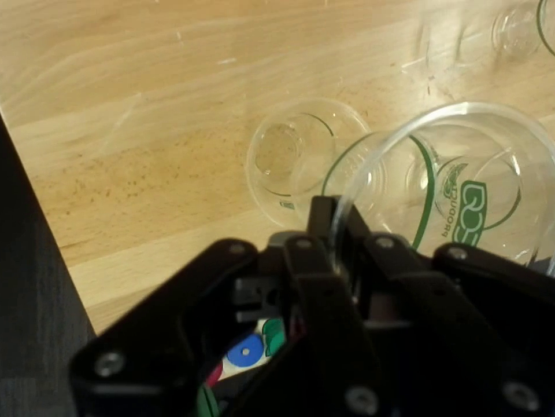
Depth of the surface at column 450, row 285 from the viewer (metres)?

Its depth is about 0.101 metres.

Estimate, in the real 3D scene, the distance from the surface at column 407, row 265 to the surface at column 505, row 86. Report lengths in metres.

Straight line: 0.381 metres.

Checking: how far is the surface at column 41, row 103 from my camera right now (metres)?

About 0.346 metres from the camera.

